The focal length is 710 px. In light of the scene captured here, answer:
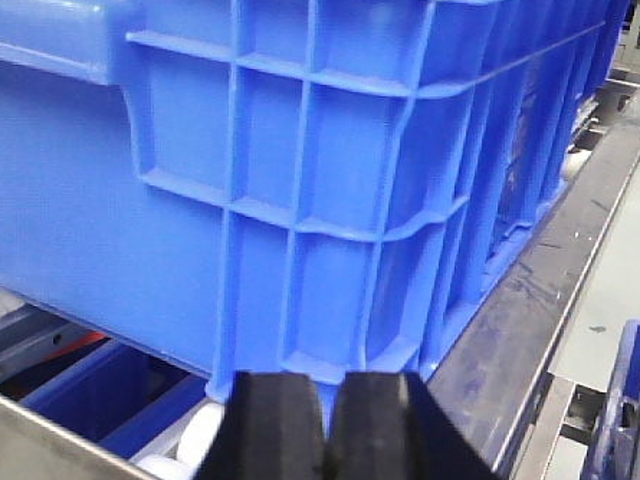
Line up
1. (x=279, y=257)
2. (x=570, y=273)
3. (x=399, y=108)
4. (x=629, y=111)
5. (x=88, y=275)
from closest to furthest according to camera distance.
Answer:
(x=399, y=108) → (x=279, y=257) → (x=88, y=275) → (x=570, y=273) → (x=629, y=111)

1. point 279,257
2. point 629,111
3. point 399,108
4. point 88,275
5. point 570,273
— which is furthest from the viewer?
point 629,111

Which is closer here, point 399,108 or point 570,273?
point 399,108

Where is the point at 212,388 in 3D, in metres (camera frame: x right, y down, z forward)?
(-0.042, 0.058, 0.280)

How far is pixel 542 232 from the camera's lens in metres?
0.45

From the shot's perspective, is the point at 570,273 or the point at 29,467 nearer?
the point at 29,467

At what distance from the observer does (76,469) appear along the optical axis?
0.768ft

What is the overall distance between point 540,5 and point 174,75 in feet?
0.49

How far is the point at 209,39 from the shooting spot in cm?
22.6

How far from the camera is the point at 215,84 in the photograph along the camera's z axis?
232 mm

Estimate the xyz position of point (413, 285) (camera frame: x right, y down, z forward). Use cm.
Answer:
(3.6, 1.7, 27.3)

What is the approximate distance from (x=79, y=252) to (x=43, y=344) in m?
0.08

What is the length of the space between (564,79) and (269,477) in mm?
383

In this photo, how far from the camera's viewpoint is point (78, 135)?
0.28m

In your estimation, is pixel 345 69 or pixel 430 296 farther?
pixel 430 296

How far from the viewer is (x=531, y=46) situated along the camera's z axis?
0.979ft

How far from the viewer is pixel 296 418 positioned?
96 mm

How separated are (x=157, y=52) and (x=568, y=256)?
0.28 m

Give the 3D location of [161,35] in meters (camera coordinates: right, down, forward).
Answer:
(-0.052, -0.067, 0.233)

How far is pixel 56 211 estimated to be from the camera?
11.78 inches

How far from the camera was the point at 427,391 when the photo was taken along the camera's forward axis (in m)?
0.10

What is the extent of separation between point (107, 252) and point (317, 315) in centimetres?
9.8

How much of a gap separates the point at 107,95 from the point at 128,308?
91 mm
